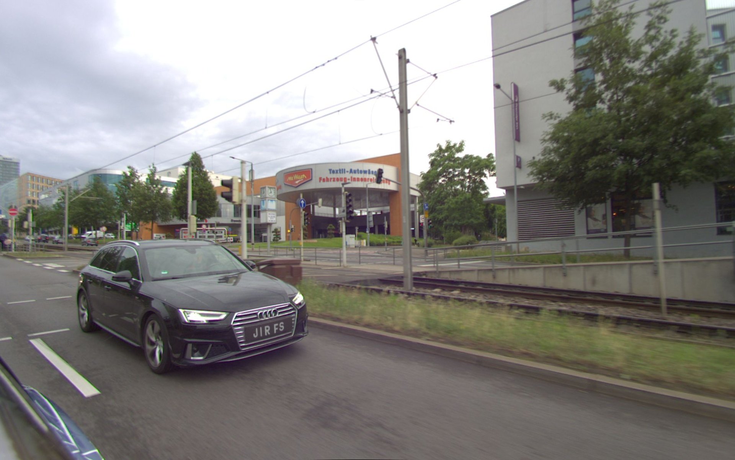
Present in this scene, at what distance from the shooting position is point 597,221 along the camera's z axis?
3074cm

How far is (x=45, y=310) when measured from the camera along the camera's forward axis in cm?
794

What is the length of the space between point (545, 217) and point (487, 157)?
66.9ft

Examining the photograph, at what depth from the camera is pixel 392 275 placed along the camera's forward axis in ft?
50.3

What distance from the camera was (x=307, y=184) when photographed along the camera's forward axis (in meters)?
75.6

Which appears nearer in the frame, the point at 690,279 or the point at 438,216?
the point at 690,279

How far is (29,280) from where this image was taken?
1345 cm

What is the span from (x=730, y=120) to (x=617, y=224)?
13.0 m

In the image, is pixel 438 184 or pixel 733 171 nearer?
pixel 733 171

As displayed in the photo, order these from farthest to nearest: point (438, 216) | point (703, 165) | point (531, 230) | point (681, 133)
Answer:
point (438, 216), point (531, 230), point (703, 165), point (681, 133)

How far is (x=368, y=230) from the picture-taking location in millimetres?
62194

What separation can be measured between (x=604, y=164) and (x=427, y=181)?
30.4m

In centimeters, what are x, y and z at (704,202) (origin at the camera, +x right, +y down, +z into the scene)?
(2358, -176, 2627)

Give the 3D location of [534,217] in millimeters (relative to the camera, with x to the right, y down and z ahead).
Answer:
(15385, -916, 33983)

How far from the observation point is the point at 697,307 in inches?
356

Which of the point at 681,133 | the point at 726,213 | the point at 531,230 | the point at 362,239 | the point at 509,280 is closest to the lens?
the point at 509,280

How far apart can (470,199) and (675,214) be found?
674 inches

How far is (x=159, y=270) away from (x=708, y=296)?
1299 cm

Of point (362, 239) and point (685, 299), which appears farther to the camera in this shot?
point (362, 239)

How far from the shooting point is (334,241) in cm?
6316

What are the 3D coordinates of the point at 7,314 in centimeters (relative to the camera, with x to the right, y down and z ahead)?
(-697, 164, 750)

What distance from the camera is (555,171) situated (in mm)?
24816

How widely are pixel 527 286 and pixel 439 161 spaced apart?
41560 millimetres
